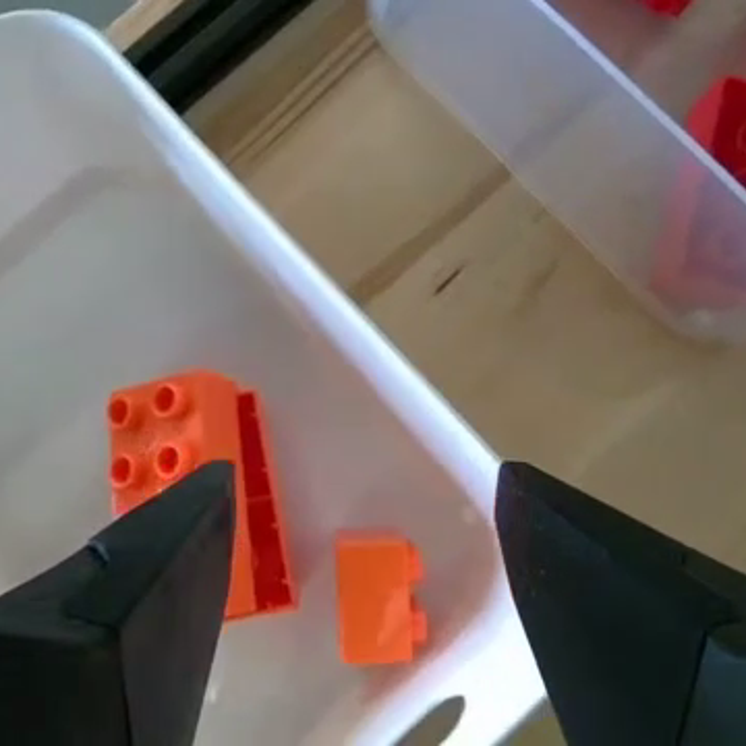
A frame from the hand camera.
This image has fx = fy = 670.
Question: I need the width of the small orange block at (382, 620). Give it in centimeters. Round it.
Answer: about 2 centimeters

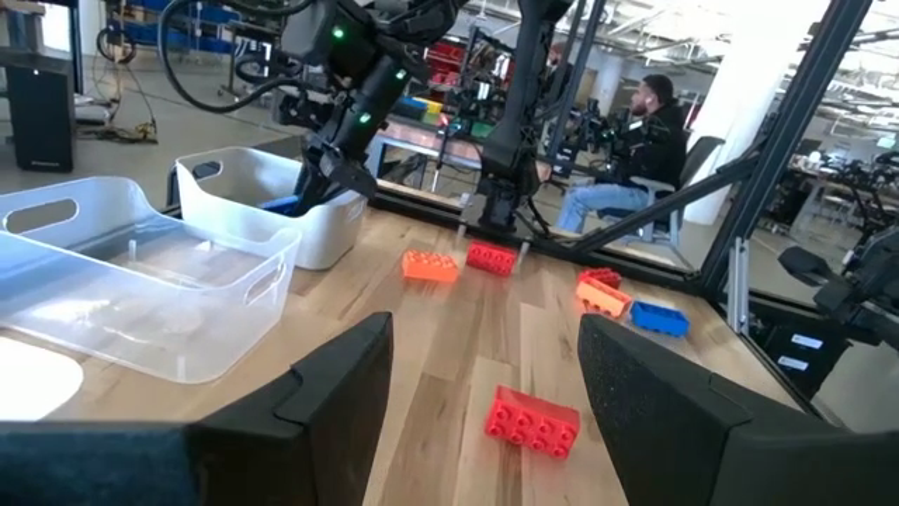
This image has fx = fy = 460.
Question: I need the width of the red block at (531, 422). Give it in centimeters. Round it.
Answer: about 3 centimeters

